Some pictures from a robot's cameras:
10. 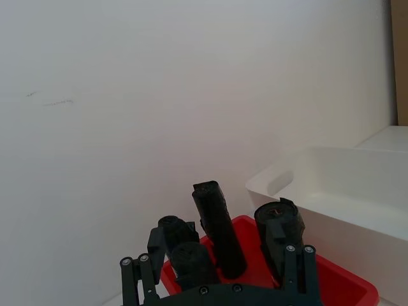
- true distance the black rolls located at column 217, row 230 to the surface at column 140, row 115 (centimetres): 23.1
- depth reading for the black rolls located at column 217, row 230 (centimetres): 37.9
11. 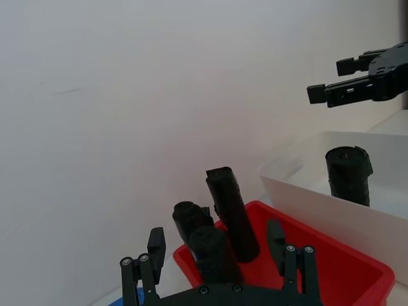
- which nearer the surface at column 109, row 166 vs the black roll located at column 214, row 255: black roll located at column 214, row 255
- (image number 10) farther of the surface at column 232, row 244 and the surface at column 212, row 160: surface at column 212, row 160
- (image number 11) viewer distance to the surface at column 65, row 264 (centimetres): 41.1
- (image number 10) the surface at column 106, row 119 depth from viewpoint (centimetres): 41.2
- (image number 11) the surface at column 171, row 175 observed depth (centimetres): 47.4
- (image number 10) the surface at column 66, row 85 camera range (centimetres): 38.1
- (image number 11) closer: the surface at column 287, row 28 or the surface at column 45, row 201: surface at column 45, row 201
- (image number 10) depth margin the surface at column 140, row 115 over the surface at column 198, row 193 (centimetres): 6.3
